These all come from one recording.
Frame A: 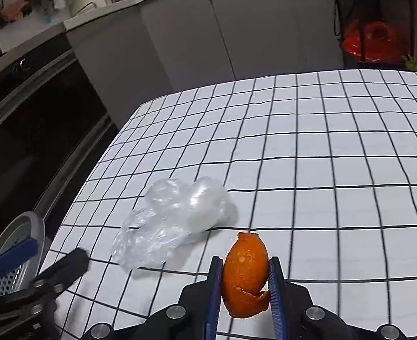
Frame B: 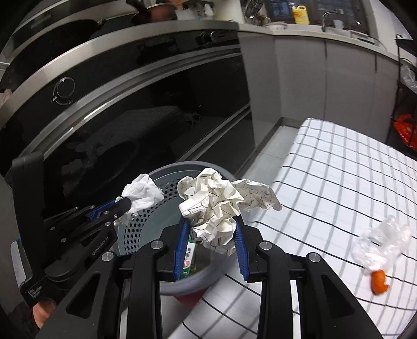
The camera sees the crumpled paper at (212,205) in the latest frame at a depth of 11 centimeters.
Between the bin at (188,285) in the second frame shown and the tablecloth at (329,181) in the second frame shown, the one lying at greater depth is the tablecloth.
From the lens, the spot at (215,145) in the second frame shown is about 62 centimeters away.
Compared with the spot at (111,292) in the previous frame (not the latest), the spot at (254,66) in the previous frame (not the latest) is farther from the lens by 89 centimeters.
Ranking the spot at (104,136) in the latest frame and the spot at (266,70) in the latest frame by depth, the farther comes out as the spot at (266,70) in the latest frame.
